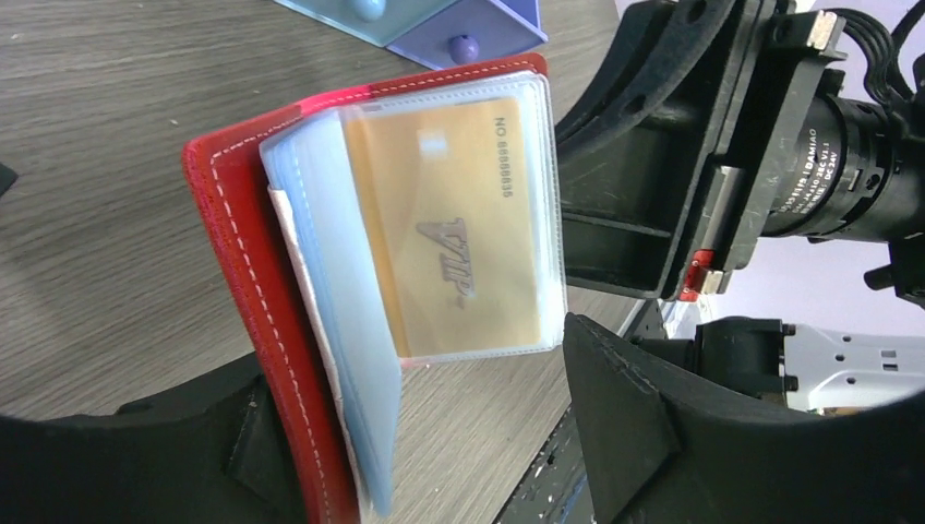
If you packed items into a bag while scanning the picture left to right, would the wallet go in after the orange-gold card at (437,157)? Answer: no
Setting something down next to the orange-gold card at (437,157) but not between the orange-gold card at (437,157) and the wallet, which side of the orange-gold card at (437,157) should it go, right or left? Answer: right
